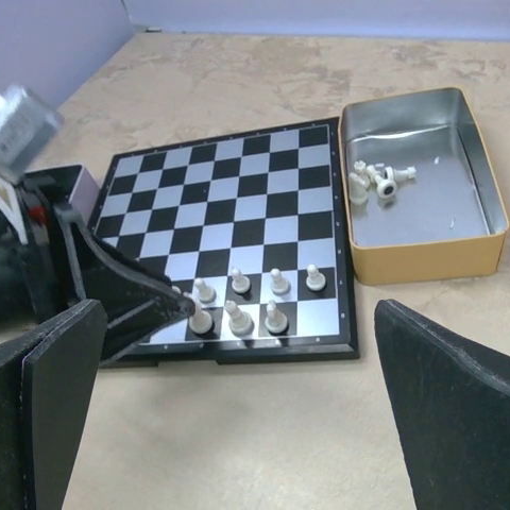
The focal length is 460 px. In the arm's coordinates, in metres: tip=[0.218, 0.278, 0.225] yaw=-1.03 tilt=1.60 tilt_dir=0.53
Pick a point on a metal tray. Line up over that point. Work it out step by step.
Metal tray: pixel (411, 130)
Going straight down, the gripper lands at: (330, 485)
Offset right in the picture ≈ 0.128 m
Offset up in the picture ≈ 0.330 m
Picture right, in the arm's axes = (cos(yaw), sin(yaw)) = (cos(-1.03), sin(-1.03)) = (0.515, -0.857)
Picture up, in the arm's axes = (-sin(yaw), cos(yaw)) = (0.857, 0.515)
Move = offset right × picture right + offset up × picture up = 0.128 × (0.515, -0.857) + 0.330 × (0.857, 0.515) = (0.349, 0.060) m
Target = tip + move = (0.218, 0.278) + (0.349, 0.060) = (0.567, 0.338) m
Distance to move = √(0.349² + 0.060²) = 0.354 m
Lined up before moving (within 0.02 m)? 0.354 ≥ 0.02, so no
